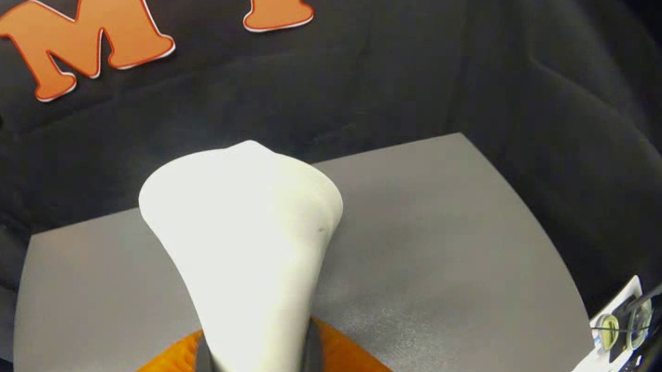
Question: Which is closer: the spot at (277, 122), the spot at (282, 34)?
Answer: the spot at (282, 34)

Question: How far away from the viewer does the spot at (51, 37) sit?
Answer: 35.3 cm

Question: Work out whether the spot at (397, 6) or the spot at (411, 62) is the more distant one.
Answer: the spot at (411, 62)

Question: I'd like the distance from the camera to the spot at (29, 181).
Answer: 57.8 cm

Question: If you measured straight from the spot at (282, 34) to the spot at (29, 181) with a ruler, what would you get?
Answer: 92.1 cm

